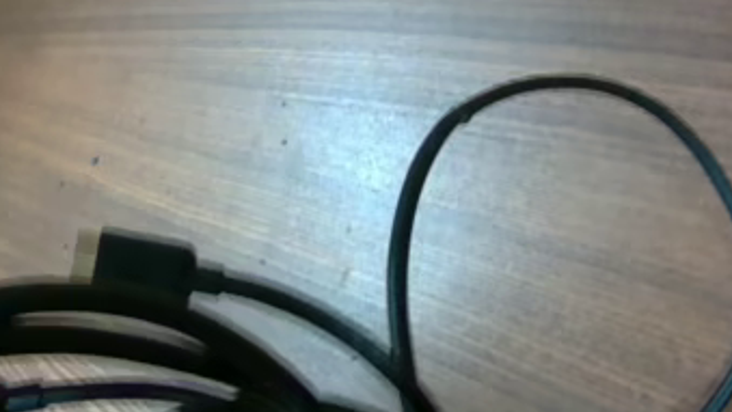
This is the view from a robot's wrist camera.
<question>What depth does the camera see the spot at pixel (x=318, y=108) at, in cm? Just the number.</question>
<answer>43.1</answer>
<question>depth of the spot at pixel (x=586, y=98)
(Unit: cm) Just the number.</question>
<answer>34.6</answer>
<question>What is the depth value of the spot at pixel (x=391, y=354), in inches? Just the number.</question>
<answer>14.2</answer>
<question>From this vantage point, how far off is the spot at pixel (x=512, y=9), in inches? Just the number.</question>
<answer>14.9</answer>
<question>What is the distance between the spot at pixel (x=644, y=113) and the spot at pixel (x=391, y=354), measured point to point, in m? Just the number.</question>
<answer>0.164</answer>
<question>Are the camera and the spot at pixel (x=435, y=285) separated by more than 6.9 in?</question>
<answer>yep</answer>
